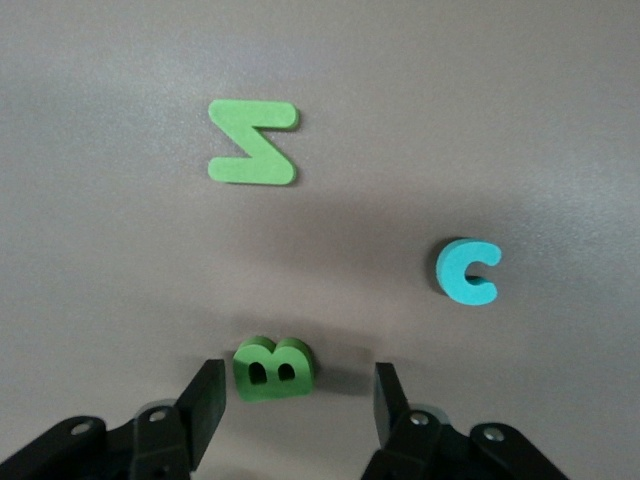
- So how far away from us is the spot at pixel x=383, y=413 in this picture in inches? A rough figure will do.
= 5
- please estimate depth for the spot at pixel x=191, y=223
(Unit: inches) A rough figure will do.
= 6
- i need the depth for the spot at pixel x=283, y=304
(Unit: inches) A rough figure will do.
= 6
- depth from camera for the spot at pixel x=82, y=169
(Unit: inches) A rough figure will do.
= 6
- Is the spot at pixel x=269, y=434 nearer the camera than the spot at pixel x=415, y=54, or is it the reverse?
= spot at pixel x=415, y=54
- Determine whether the spot at pixel x=371, y=179 is positioned at a distance of less than 2.8 inches from the camera.
= No.
